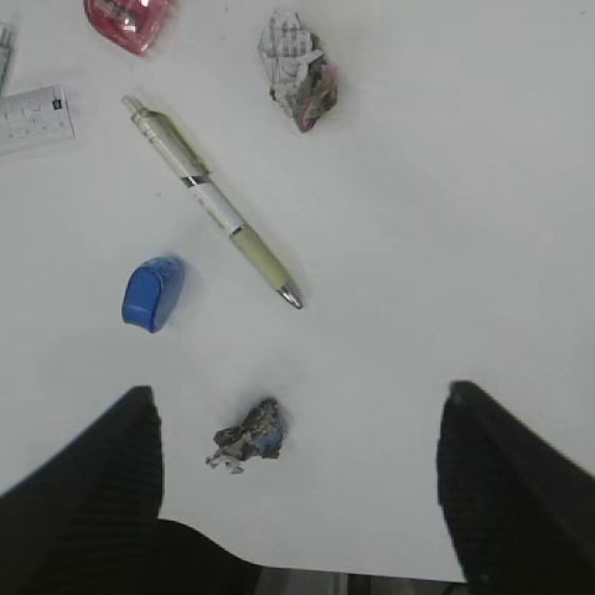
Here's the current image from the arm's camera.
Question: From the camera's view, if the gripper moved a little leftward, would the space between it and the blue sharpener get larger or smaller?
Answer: Smaller.

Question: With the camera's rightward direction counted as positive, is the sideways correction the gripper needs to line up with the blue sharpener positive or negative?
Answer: Negative.

